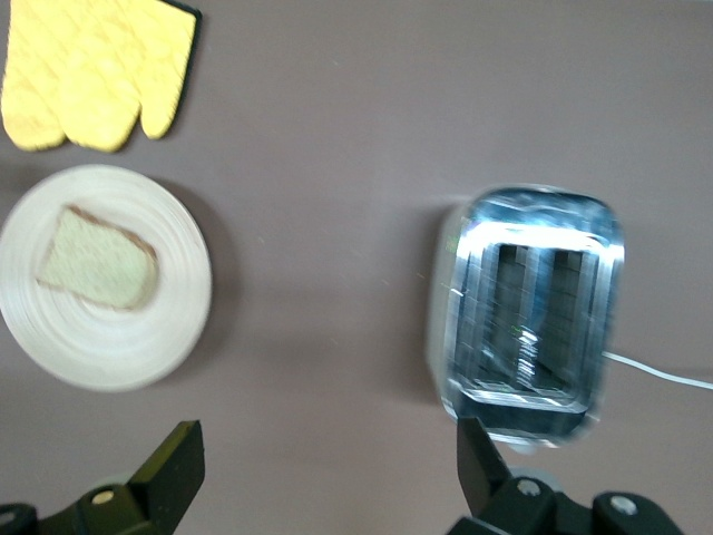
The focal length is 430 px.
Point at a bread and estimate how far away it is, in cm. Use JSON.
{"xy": [97, 261], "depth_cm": 58.8}
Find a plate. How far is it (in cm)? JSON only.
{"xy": [100, 348], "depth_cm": 60.6}
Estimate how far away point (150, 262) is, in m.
0.594
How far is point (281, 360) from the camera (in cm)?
61.2
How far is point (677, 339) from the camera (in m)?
0.578
